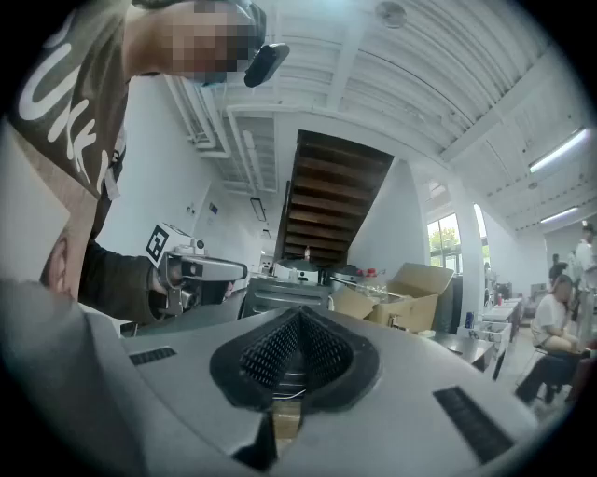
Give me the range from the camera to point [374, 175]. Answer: That's 181.5 cm.
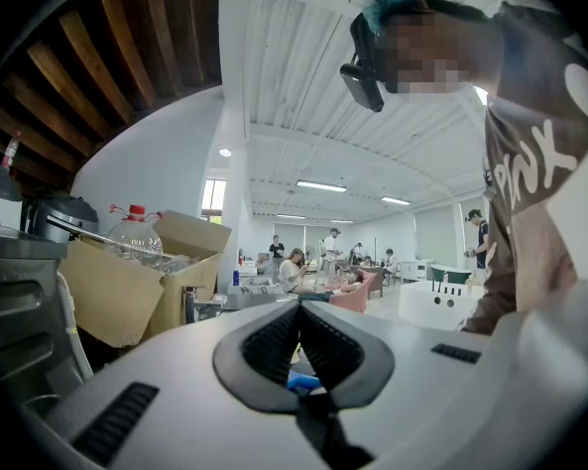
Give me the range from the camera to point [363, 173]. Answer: That's 306.6 cm.
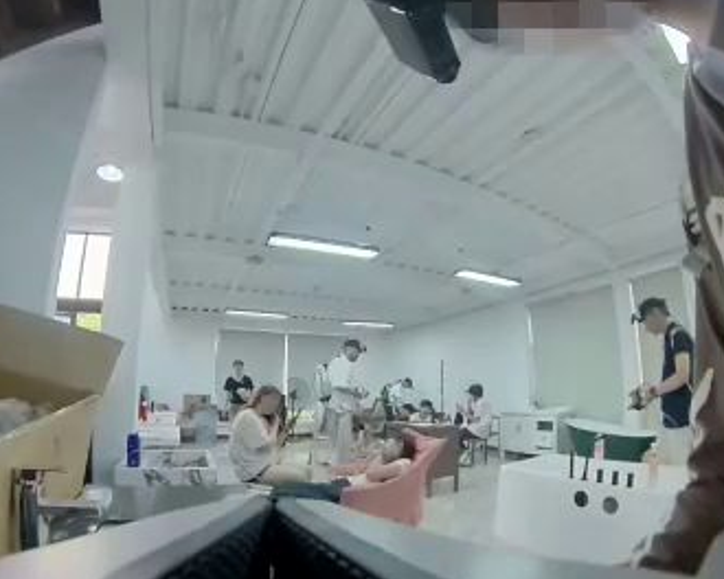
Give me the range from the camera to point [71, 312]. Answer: That's 401.2 cm.
